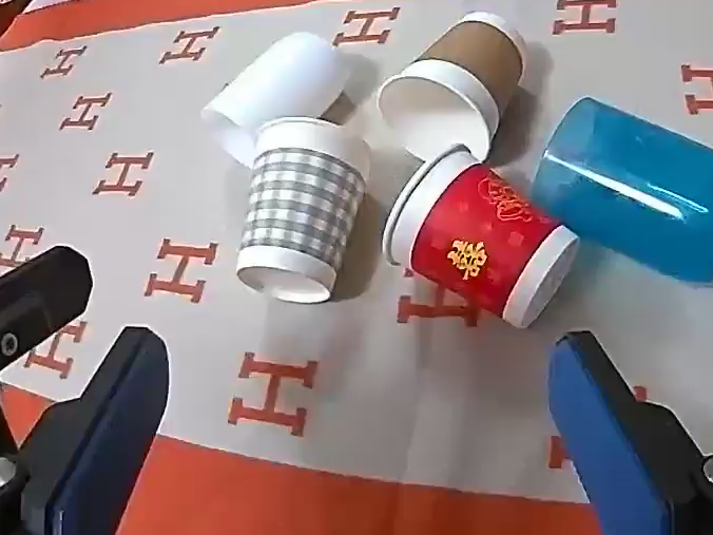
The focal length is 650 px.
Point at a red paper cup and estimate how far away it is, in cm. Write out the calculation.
Pixel: (461, 225)
Edge pixels: (446, 288), (514, 190)
Size in pixels = √((514 - 446)² + (288 - 190)²) = 119 px
True size ≈ 5.8 cm
Depth = focal length × true size / size in pixels = 650 × 5.8 / 119 = 31.7 cm
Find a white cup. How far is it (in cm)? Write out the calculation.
Pixel: (296, 78)
Edge pixels: (220, 144), (334, 46)
Size in pixels = √((334 - 220)² + (144 - 46)²) = 150 px
True size ≈ 10.6 cm
Depth = focal length × true size / size in pixels = 650 × 10.6 / 150 = 45.9 cm
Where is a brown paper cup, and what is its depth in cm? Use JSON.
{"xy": [455, 92], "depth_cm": 35.6}
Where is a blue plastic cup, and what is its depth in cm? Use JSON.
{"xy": [636, 187], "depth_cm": 29.6}
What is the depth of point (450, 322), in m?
0.344
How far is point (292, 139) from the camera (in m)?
0.348
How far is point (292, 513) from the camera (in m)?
0.300
